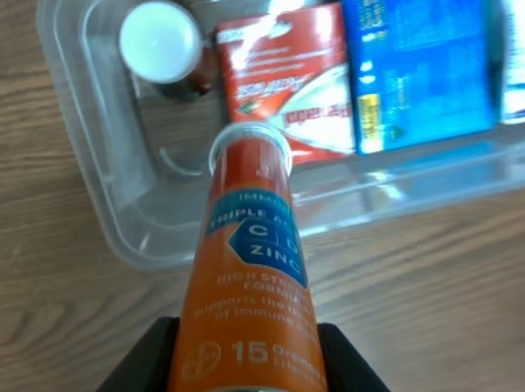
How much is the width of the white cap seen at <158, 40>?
~30 mm

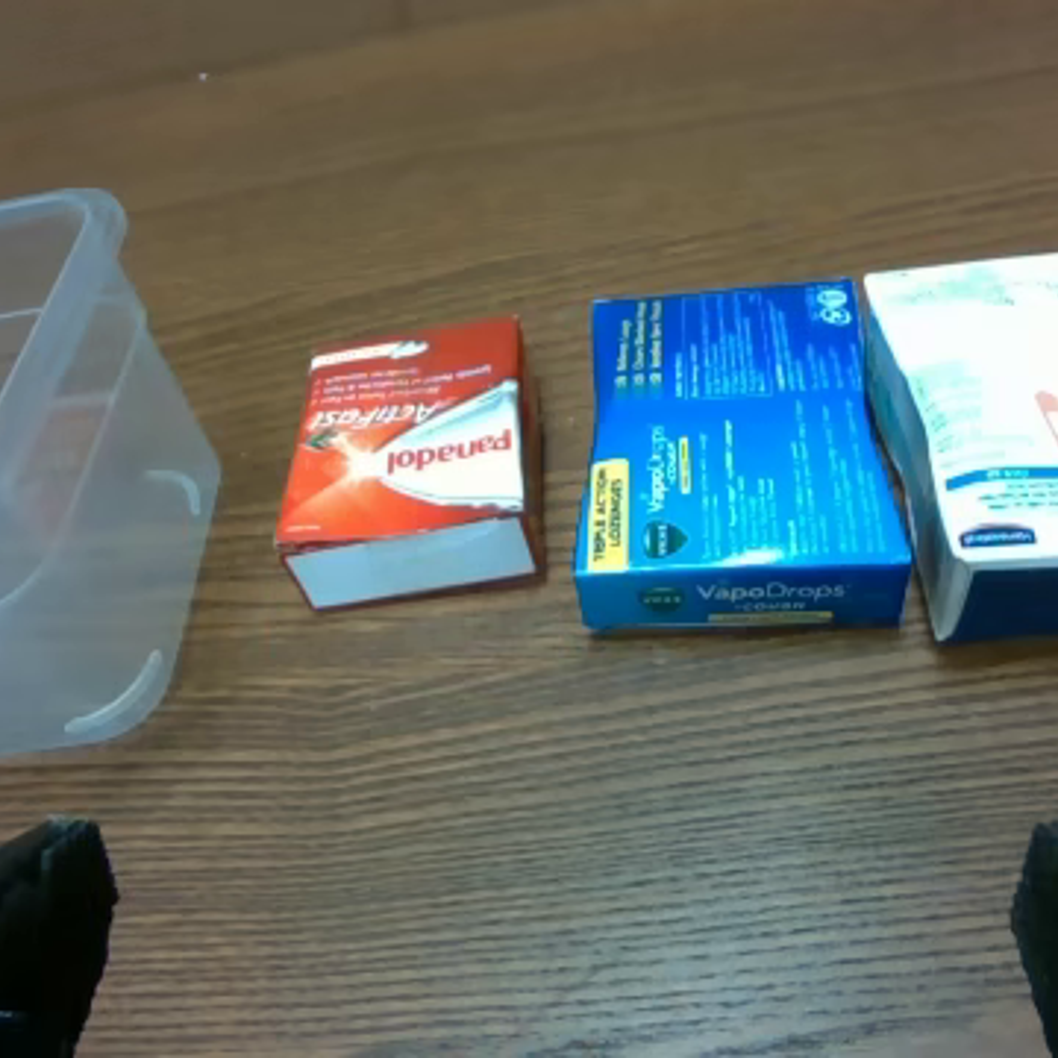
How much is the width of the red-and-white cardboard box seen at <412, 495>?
~73 mm

